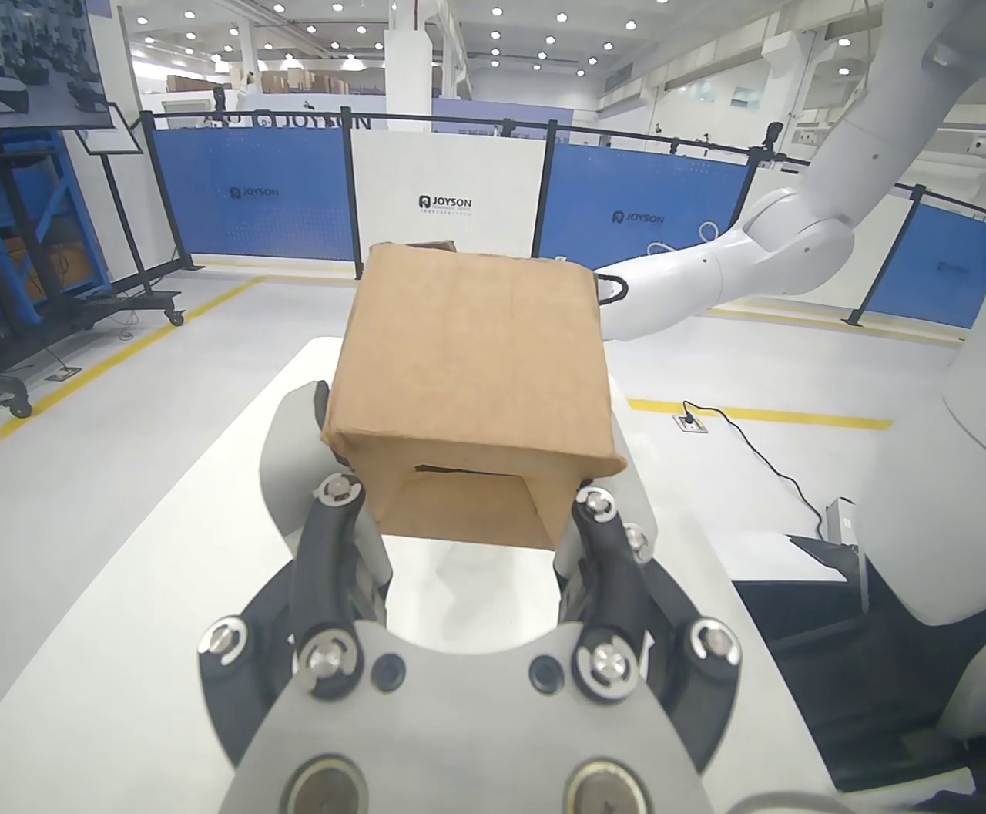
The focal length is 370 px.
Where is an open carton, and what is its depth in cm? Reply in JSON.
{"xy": [470, 384], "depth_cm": 10.3}
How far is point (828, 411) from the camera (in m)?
1.854
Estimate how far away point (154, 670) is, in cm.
25.1
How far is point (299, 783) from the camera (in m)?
0.046
